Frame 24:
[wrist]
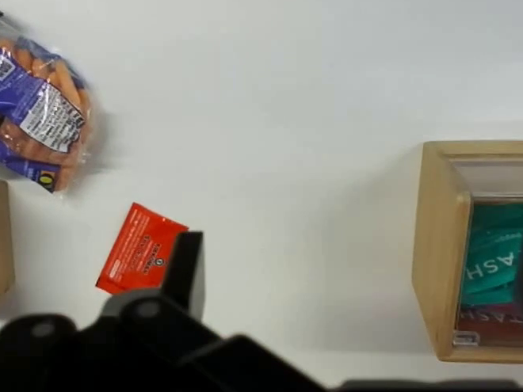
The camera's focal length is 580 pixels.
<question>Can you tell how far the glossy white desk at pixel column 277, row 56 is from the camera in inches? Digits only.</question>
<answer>15.2</answer>
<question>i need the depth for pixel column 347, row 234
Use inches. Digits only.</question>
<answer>17.0</answer>
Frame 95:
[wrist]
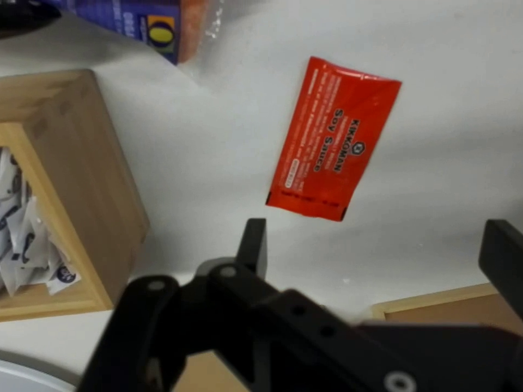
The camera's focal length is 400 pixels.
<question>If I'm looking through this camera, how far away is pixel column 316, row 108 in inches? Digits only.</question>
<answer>7.4</answer>
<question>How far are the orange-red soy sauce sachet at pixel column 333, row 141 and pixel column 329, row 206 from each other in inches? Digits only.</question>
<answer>1.6</answer>
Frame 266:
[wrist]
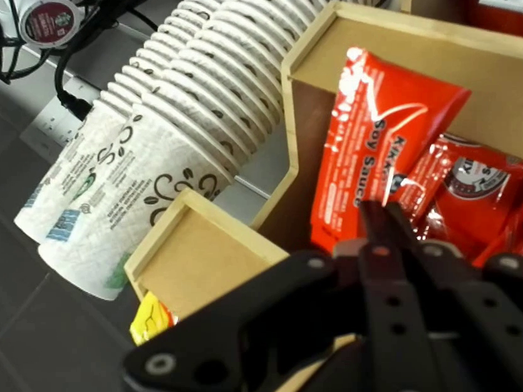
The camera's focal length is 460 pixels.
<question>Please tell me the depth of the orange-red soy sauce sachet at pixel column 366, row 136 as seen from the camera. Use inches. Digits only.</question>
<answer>6.3</answer>
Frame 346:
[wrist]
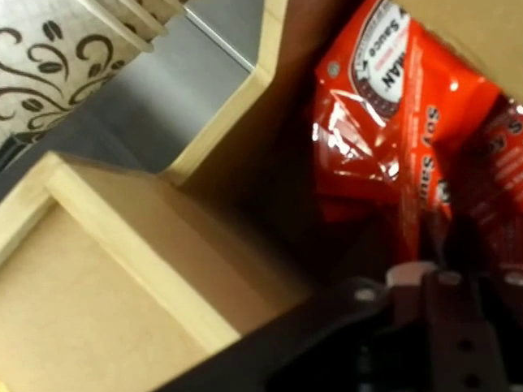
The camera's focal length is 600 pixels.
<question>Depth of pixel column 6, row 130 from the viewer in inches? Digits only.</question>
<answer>9.5</answer>
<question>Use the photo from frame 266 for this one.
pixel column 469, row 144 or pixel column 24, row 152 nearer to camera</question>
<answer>pixel column 469, row 144</answer>
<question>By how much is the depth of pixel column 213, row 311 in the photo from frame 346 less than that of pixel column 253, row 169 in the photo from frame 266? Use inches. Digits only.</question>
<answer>14.3</answer>
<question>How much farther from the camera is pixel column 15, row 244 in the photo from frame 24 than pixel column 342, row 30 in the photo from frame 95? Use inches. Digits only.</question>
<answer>11.1</answer>
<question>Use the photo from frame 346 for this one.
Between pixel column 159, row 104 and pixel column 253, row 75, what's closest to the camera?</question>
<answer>pixel column 253, row 75</answer>
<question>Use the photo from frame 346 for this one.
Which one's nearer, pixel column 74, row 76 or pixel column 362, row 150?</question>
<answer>pixel column 362, row 150</answer>
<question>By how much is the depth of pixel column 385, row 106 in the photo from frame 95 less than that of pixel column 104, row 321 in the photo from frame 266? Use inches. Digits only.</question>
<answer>12.3</answer>
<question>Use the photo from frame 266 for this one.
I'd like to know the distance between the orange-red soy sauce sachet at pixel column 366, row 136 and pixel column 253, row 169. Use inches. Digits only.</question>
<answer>13.5</answer>
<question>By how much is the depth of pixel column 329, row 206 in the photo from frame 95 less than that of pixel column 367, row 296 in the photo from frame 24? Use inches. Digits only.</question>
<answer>9.1</answer>
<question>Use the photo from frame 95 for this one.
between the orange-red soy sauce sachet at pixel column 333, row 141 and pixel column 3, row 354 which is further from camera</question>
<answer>pixel column 3, row 354</answer>
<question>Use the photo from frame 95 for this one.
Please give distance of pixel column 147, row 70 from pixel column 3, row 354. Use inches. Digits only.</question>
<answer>9.4</answer>
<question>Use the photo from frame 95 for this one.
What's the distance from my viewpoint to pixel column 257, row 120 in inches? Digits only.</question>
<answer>7.7</answer>
